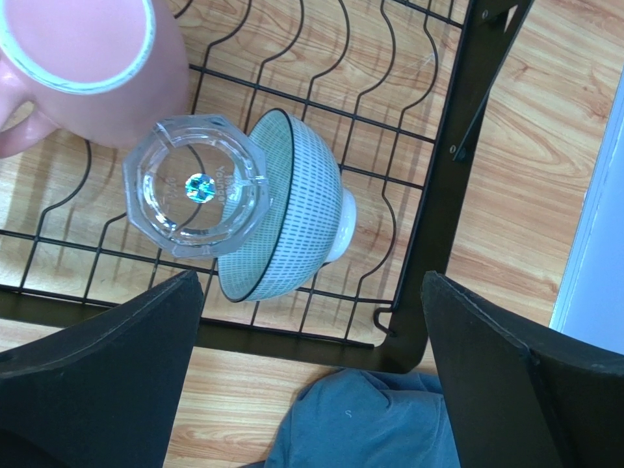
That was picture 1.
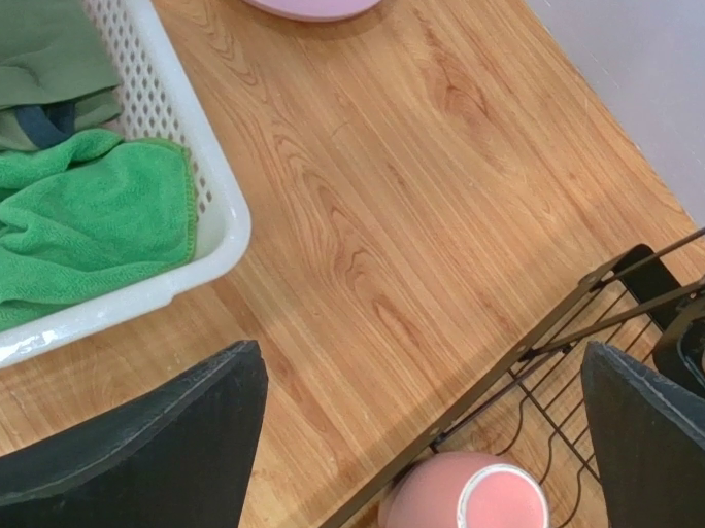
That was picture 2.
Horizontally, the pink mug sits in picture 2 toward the right.
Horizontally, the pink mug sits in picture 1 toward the left.
